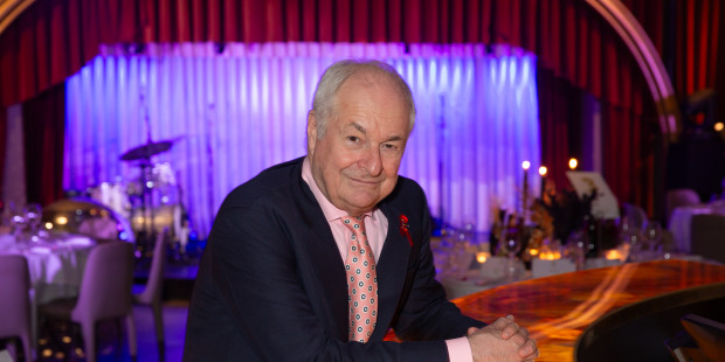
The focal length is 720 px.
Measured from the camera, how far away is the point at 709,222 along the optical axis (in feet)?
15.4

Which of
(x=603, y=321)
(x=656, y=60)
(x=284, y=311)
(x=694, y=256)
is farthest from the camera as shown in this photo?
(x=656, y=60)

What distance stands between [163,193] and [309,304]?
7.96 metres

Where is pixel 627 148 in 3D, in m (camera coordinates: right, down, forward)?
(3.42, -0.42, 9.24)

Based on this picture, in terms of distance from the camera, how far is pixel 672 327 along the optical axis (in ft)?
7.85

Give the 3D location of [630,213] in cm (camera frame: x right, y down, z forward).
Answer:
(192, 23, 513)

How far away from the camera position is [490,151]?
9.48 meters

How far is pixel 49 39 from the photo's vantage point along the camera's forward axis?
8.80m

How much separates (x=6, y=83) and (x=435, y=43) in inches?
206

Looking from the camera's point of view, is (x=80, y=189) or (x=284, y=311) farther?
(x=80, y=189)

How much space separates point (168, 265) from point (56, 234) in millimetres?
2811

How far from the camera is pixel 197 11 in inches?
344

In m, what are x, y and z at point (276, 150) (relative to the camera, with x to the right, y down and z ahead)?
(-1.13, -0.41, 9.41)

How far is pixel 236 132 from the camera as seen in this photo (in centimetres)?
936

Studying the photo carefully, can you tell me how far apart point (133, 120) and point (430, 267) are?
8.02 meters

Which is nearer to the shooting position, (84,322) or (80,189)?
(84,322)

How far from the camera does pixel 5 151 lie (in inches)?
347

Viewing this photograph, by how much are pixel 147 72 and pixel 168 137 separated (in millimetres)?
874

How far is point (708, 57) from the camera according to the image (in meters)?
9.30

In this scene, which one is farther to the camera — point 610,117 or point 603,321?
point 610,117

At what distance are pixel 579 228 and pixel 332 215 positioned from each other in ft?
8.90

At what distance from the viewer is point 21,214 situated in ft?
18.3

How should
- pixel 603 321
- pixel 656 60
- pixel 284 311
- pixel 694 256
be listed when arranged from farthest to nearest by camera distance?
pixel 656 60 → pixel 694 256 → pixel 603 321 → pixel 284 311
